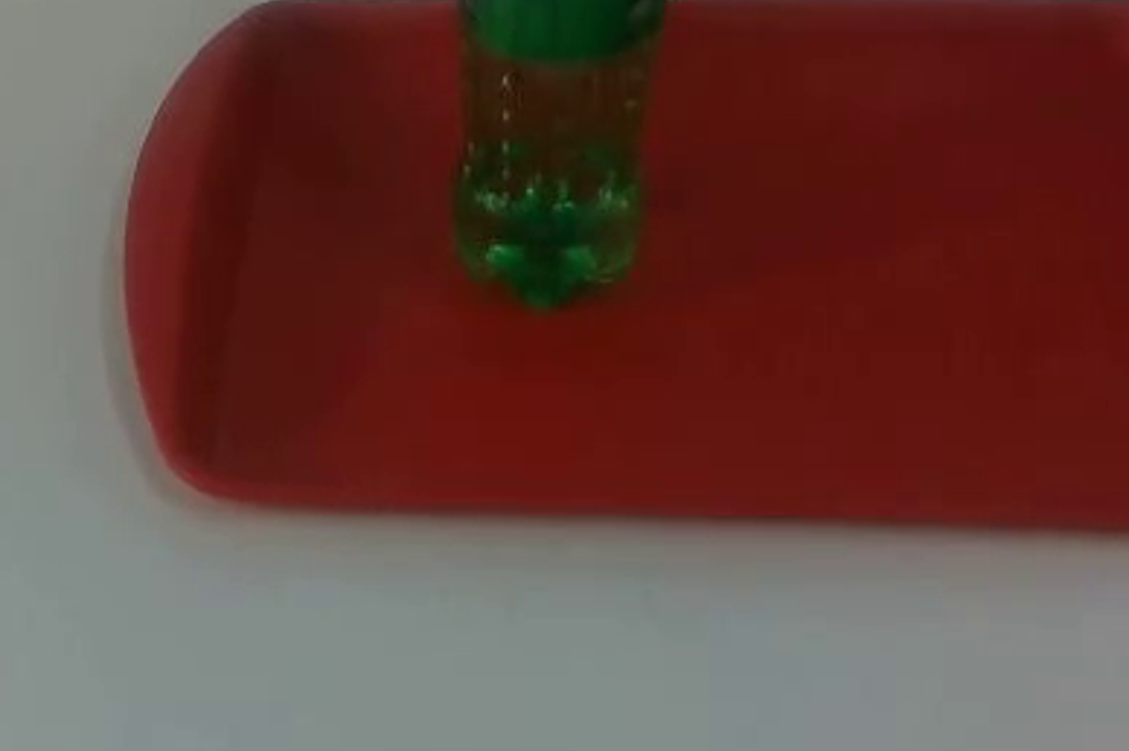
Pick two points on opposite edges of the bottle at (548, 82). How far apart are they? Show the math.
Actual size: about 5.3 cm
Edge pixels: (463, 81), (646, 85)
Size in pixels = sqrt((646 - 463)^2 + (85 - 81)^2) = 183 px
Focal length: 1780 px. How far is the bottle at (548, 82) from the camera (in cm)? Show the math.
Depth = focal length * actual size / size in pixels = 1780 * 5.3 / 183 = 51.6 cm
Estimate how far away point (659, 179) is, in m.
0.615
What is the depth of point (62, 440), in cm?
55.2
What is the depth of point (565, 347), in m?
0.564
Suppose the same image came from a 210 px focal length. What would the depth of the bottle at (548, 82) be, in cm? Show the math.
Depth = focal length * actual size / size in pixels = 210 * 5.3 / 183 = 6.1 cm
